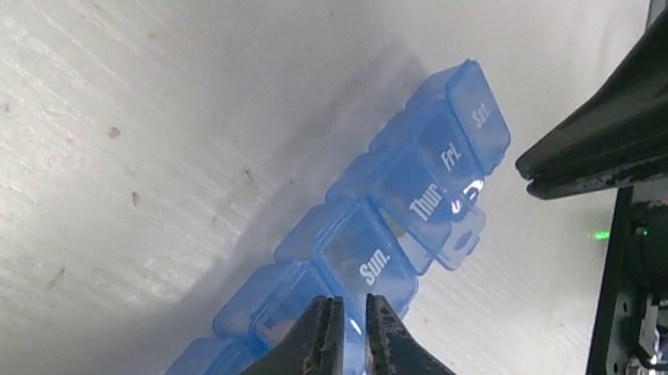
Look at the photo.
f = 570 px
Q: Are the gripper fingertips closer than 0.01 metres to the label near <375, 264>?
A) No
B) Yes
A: A
